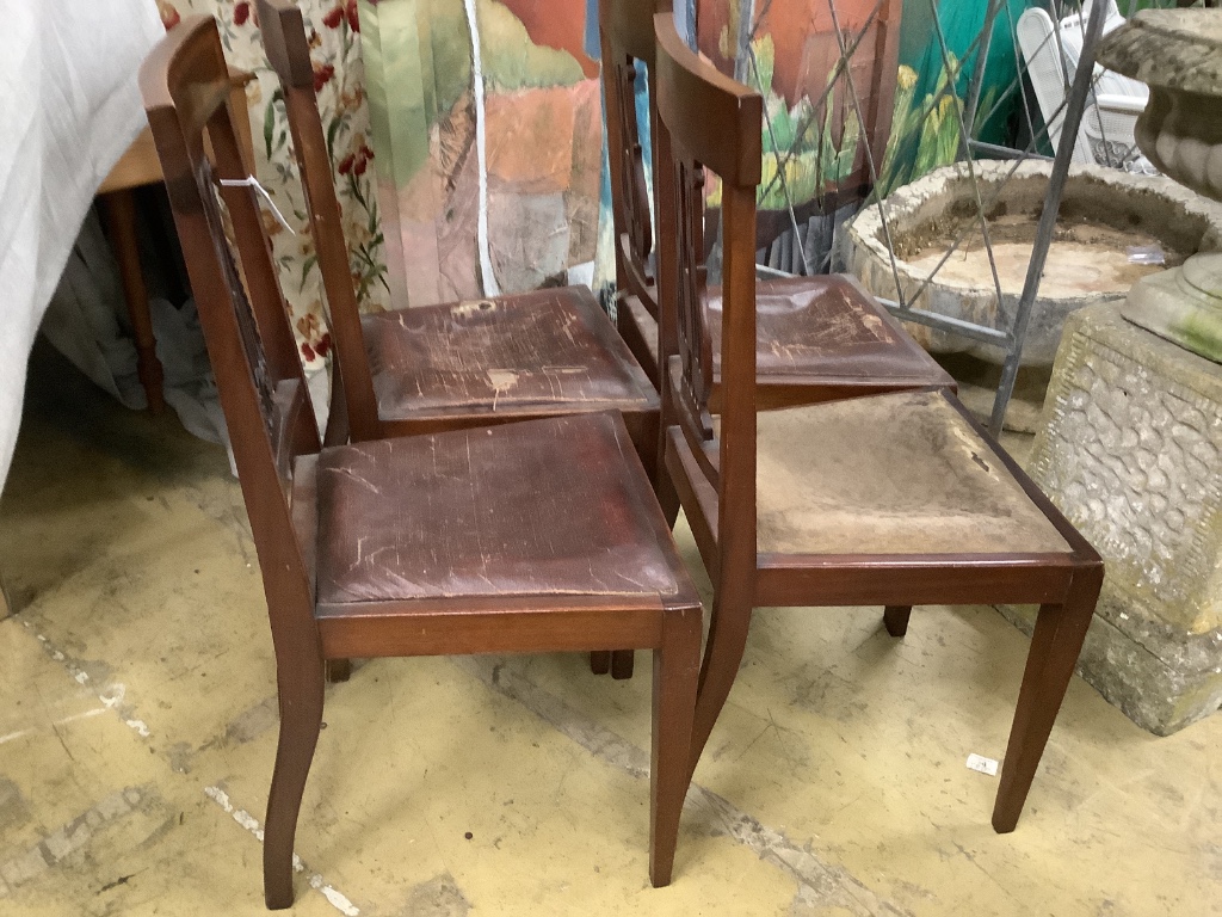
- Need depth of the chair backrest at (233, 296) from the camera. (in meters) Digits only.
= 1.398
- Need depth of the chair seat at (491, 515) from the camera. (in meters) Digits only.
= 1.617
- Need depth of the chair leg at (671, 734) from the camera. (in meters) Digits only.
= 1.589
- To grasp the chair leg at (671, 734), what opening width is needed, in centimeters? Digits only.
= 4.1
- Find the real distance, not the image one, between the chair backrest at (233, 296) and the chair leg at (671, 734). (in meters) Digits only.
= 0.668
